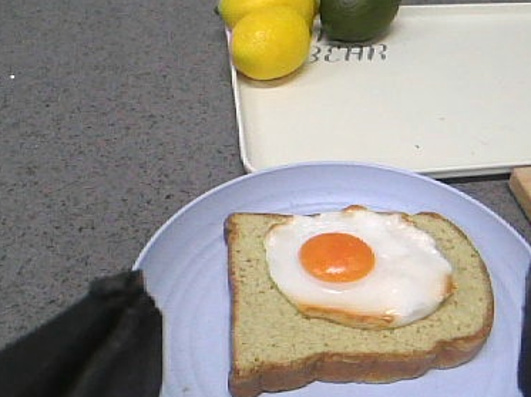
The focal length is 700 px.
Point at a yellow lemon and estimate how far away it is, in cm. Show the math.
Position in the image: (272, 39)
Edges: (231, 42), (309, 42)
Size in pixels = 309 − 231 = 78 px
Physical size ≈ 6.3 cm
Distance from the camera = focal length × physical size ÷ size in pixels = 700 × 6.3 ÷ 78 = 56.5 cm
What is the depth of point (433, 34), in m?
0.665
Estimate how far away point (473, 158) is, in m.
0.511
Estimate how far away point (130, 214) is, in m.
0.444
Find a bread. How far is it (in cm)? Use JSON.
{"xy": [285, 350], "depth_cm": 33.7}
